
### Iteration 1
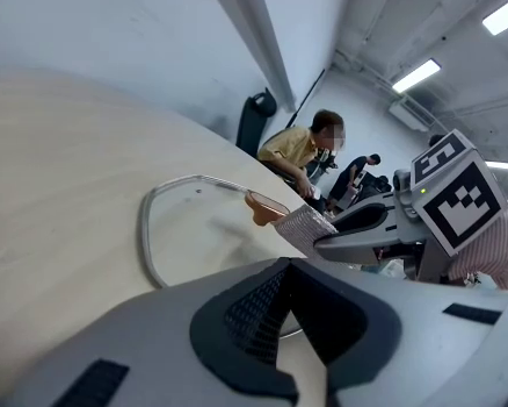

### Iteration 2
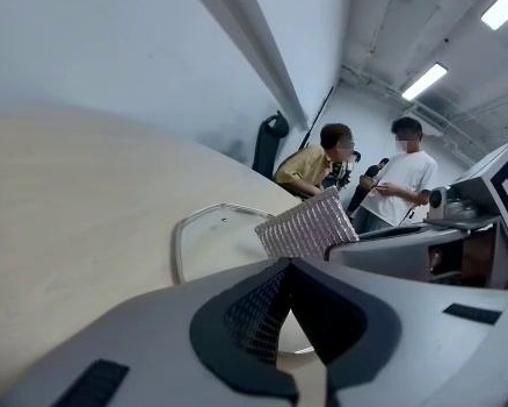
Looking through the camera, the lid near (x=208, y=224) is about three hundred fourteen millimetres away.
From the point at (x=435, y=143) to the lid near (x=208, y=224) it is five thousand two hundred seventeen millimetres.
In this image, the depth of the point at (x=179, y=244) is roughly two hundred forty-one millimetres.
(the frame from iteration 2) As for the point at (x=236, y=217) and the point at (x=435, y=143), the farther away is the point at (x=435, y=143).
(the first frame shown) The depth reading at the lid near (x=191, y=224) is two hundred forty-five millimetres.
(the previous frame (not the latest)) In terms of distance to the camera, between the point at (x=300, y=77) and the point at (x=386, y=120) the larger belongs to the point at (x=386, y=120).
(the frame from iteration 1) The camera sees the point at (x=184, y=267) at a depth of one hundred eighty-five millimetres.
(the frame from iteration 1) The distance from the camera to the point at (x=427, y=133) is two thousand seven hundred eighty millimetres.
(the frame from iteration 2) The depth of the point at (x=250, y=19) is six hundred fifty-one millimetres.
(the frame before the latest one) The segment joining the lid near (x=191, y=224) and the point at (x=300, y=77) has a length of two thousand five hundred ninety-nine millimetres.
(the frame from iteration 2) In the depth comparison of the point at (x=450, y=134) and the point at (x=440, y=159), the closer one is the point at (x=450, y=134).
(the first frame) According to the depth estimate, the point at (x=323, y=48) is one thousand eight hundred fifty-five millimetres from the camera.
